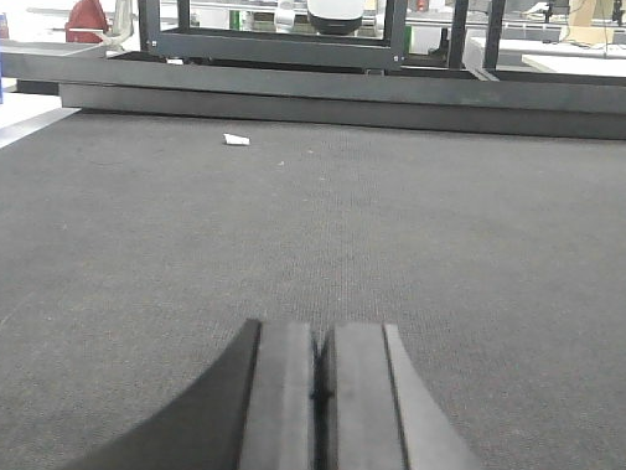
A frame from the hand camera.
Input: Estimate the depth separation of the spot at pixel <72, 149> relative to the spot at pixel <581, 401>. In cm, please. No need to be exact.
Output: around 42 centimeters
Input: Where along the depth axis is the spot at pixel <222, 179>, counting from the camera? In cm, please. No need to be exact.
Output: around 69 centimeters
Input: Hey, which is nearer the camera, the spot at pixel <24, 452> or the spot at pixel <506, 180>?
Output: the spot at pixel <24, 452>
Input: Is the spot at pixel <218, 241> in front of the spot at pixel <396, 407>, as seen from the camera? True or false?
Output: false
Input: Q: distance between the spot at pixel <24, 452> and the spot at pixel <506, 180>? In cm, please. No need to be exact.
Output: around 60 centimeters
